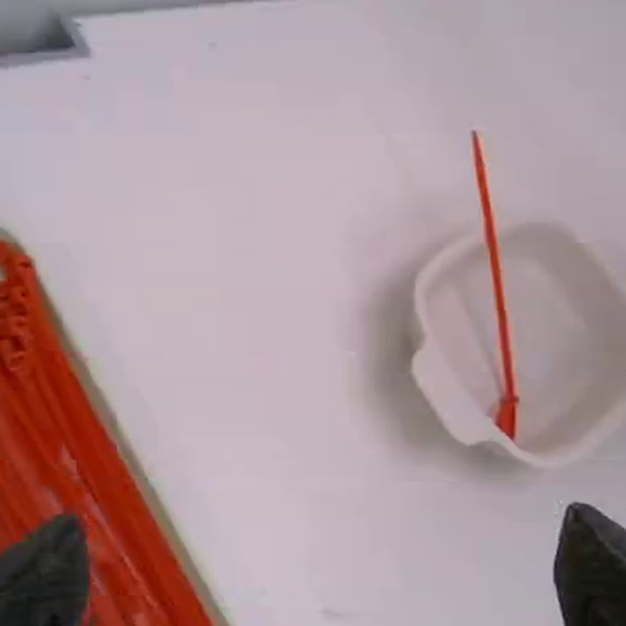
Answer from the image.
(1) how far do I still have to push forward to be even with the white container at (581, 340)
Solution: about 0.350 meters
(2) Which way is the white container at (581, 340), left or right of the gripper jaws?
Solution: right
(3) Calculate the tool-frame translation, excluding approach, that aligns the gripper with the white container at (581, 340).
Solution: right 0.188 meters, down 0.163 meters
